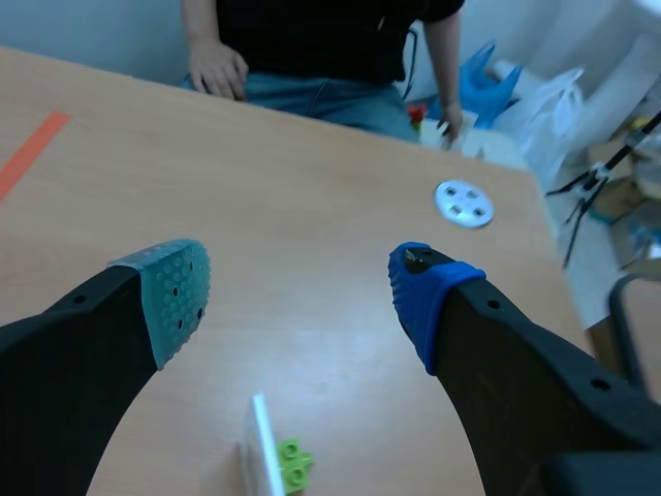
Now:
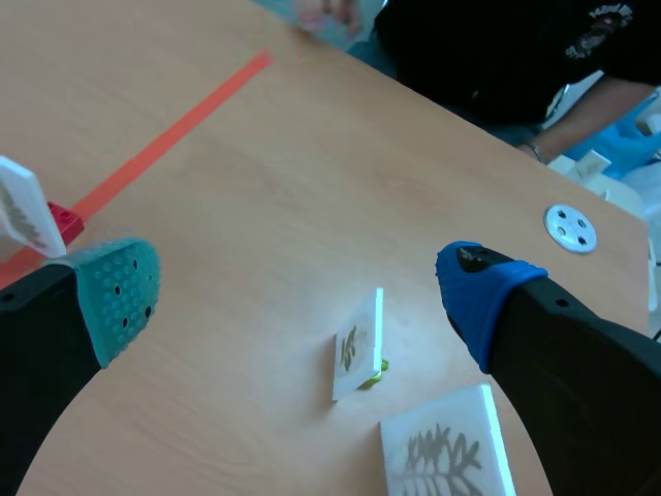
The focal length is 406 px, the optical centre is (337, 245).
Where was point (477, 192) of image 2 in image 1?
[359, 196]
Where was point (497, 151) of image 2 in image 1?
[367, 144]
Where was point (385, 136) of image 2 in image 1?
[238, 165]
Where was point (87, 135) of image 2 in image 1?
out of view
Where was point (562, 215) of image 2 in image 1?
[450, 192]
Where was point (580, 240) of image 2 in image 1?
[477, 212]
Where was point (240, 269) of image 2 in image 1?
hidden
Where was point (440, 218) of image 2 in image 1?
[326, 241]
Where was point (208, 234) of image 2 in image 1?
hidden
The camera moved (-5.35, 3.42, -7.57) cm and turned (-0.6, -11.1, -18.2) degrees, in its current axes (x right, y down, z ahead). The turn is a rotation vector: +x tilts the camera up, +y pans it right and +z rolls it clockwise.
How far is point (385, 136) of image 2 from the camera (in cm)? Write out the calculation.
Match in image 1: (238, 165)
Lens distortion: small
With the camera's turn undone = (238, 165) rotated by (0.6, 11.1, 18.2) degrees = (347, 148)
Parallax in x = 347 - 385 = -38 px
Pixels from centre = 347 - 337 = 10 px
Depth = (focal length * move right - pixels from centre * move ahead) / parallax = (406 * (-5.35) - 10 * (-7.57)) / (-38) = (-2172.1 - (-75.7)) / (-38) = -2096.4 / (-38) = 55.2 cm
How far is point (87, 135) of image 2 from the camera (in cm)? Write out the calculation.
Match in image 1: out of view, so can't triangulate
Estimated depth ~ 42.0 cm
